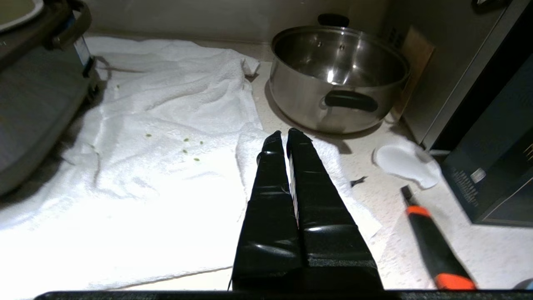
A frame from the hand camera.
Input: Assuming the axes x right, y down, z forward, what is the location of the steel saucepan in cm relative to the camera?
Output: (15.3, -17.9, 59.1)
